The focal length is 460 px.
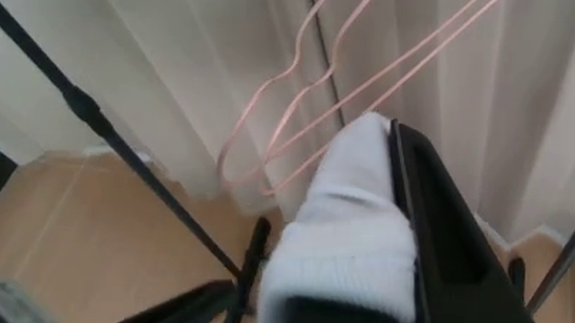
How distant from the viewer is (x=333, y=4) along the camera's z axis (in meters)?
0.70

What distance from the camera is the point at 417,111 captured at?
0.89 m

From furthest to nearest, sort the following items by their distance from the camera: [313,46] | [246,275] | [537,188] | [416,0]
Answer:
[246,275]
[537,188]
[313,46]
[416,0]

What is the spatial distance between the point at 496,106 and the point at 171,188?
114.9 centimetres

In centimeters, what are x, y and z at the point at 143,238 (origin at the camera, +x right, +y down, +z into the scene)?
(-46.9, 25.3, 159.9)

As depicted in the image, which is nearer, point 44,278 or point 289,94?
point 289,94

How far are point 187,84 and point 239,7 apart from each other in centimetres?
28.1

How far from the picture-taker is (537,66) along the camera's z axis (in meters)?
0.71

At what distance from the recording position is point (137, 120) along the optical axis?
126.7 cm

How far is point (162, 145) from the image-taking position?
1352 mm

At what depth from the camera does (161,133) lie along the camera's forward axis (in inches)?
51.31

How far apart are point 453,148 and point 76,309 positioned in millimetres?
1233

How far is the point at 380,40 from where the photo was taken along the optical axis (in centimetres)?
78.0

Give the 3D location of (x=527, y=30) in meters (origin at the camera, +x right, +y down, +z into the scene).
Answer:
(0.375, -0.206, 0.681)

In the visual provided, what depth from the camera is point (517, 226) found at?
1143mm

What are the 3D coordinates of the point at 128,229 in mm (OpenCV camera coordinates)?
(-524, 229, 1632)

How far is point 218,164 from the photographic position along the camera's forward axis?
1.28 metres

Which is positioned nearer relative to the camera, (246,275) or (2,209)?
(246,275)

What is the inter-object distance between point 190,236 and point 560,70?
121.3 cm

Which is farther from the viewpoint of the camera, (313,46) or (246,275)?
(246,275)

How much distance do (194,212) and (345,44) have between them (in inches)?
39.01

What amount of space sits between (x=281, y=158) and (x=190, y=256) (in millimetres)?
554

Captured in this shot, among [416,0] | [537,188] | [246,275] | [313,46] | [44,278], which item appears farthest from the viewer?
[44,278]
